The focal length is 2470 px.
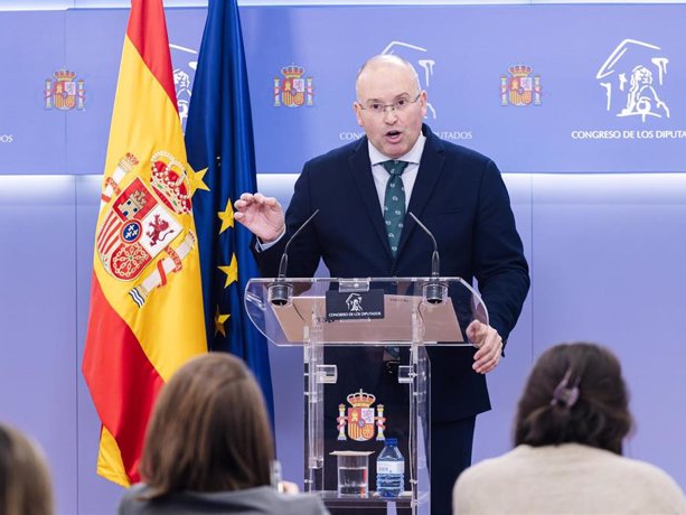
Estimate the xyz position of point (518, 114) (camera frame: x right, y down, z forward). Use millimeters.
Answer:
(823, -669, 11598)

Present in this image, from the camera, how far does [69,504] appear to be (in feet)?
40.2

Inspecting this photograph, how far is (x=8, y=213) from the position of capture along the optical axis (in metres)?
12.5

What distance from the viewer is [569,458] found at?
5.46 metres

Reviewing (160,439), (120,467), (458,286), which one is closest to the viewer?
(160,439)

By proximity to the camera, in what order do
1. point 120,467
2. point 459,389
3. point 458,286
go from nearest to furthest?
point 458,286
point 459,389
point 120,467

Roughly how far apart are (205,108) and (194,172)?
0.99 ft

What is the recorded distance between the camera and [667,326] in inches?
472

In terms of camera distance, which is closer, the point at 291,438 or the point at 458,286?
the point at 458,286

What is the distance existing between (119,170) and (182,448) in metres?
6.26

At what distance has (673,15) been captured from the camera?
11.7 meters

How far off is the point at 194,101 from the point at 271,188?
0.94 meters

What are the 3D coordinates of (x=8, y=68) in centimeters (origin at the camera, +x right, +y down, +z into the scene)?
(-163, -92, 1201)

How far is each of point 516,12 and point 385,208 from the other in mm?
2588

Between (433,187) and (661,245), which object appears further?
(661,245)

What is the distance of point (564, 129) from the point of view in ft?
38.1

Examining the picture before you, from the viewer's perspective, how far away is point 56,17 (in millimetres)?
11977

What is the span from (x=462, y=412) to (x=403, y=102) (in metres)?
1.44

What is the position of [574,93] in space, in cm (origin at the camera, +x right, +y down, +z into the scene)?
(109, -77, 1163)

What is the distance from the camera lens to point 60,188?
1242 centimetres

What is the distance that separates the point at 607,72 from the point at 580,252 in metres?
0.95

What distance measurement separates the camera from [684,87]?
11641 mm

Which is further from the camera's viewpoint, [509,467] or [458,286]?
[458,286]
